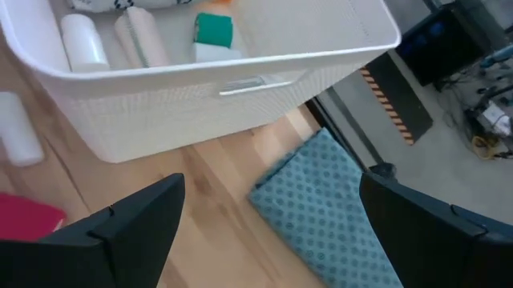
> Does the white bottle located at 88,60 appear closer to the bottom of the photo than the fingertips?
no
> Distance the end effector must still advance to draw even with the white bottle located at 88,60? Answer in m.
0.202
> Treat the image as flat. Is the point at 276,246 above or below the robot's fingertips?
below
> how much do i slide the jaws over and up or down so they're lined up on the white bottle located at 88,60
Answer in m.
0.194 to the left; 0.041 up
